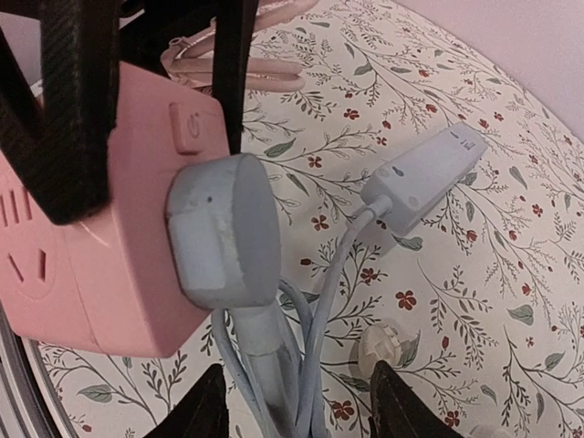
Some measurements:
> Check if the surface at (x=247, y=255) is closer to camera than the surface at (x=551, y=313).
Yep.
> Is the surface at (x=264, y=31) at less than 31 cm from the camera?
Nope.
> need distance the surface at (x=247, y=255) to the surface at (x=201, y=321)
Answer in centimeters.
1.9
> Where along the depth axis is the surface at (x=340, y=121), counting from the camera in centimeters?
31.0
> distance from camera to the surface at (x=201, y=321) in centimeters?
6.3
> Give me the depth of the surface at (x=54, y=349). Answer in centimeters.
18.9
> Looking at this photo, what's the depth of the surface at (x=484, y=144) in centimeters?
27.5
